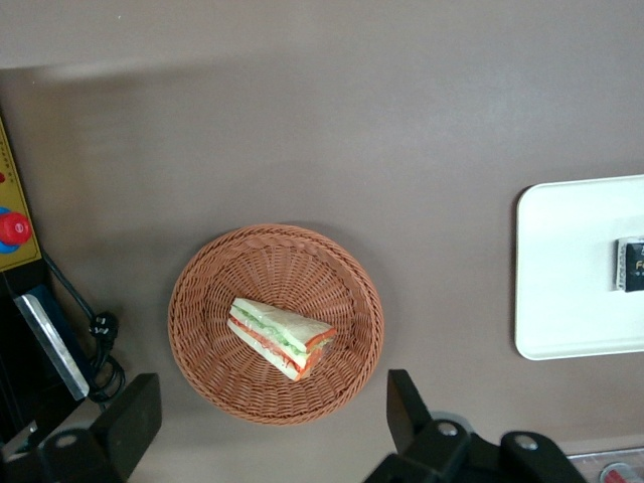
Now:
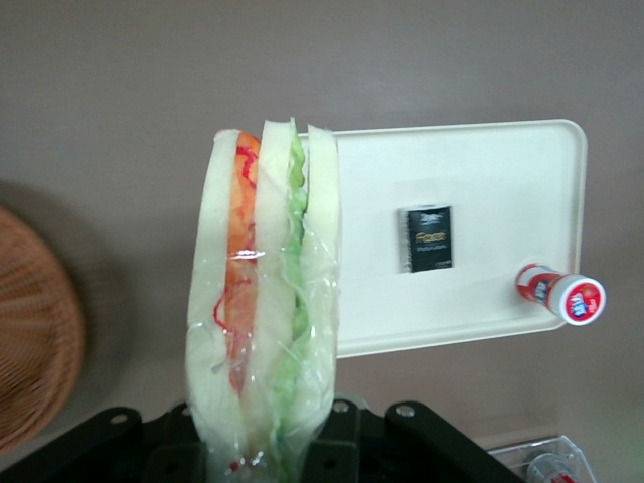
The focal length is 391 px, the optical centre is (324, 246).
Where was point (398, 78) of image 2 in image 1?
[626, 135]
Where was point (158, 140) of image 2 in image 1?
[432, 189]
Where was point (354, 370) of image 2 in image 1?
[563, 369]
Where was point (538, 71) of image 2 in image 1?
out of view
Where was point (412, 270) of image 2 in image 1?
[625, 290]
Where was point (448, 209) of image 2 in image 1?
out of view
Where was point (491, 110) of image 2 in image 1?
out of view
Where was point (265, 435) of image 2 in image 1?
out of view
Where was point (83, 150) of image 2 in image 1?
[377, 198]
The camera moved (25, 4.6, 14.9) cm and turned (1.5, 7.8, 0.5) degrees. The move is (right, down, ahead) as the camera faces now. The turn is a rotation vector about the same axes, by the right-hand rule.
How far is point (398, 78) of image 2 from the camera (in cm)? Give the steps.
Match in image 1: (626, 135)
Lens distortion: small
Without the rotation = (626, 135) rotated by (-1.5, -7.8, -0.5) degrees = (546, 153)
Shift in x = 546 - 398 = 148 px
Pixels from centre = 546 - 324 = 222 px
Depth = (focal length · move right - pixels from centre · move ahead) / shift = (391 · 25 - 222 · 14.9) / 148 = (9775 - 3307.8) / 148 = 6467.2 / 148 = 43.7 cm
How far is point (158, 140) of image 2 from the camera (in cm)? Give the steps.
Match in image 1: (432, 189)
Lens distortion: small
Without the rotation = (432, 189) rotated by (-1.5, -7.8, -0.5) degrees = (376, 200)
Shift in x = 376 - 158 = 218 px
Pixels from centre = 376 - 324 = 52 px
Depth = (focal length · move right - pixels from centre · move ahead) / shift = (391 · 25 - 52 · 14.9) / 218 = (9775 - 774.8) / 218 = 9000.2 / 218 = 41.3 cm
